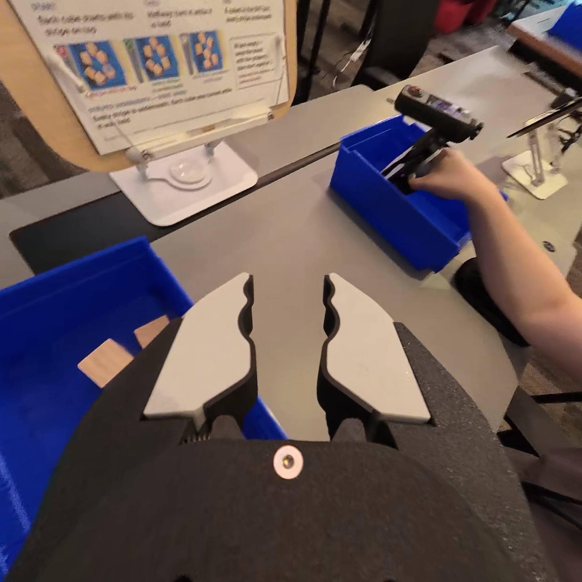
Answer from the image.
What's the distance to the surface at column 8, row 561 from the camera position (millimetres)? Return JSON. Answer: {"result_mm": 179}
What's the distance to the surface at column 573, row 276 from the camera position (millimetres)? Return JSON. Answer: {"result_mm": 1708}
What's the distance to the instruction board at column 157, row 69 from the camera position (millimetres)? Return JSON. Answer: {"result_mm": 258}
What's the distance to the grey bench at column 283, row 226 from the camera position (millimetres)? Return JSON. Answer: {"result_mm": 458}
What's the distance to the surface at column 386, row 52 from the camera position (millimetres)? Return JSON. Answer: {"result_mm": 1117}
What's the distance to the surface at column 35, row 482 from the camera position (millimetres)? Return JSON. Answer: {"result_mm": 229}
